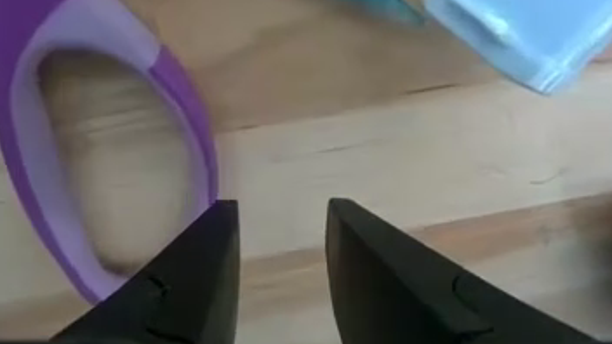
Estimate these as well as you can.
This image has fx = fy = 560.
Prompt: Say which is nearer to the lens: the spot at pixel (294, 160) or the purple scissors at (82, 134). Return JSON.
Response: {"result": "purple scissors at (82, 134)"}

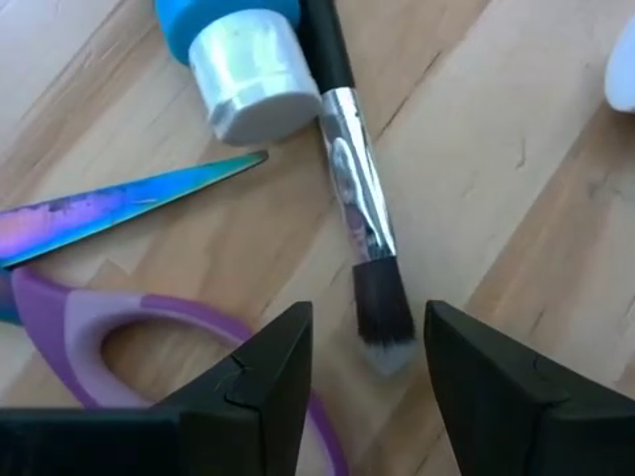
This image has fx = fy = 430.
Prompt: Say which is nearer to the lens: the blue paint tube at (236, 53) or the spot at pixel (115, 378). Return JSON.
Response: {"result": "blue paint tube at (236, 53)"}

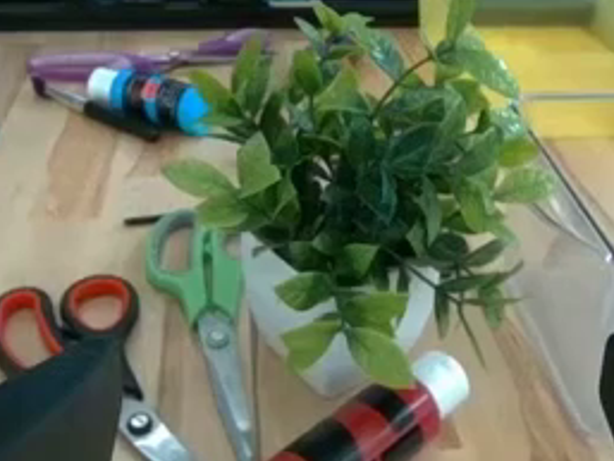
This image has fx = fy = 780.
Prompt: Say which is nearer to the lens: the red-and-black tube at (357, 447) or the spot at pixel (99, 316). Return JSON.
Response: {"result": "red-and-black tube at (357, 447)"}

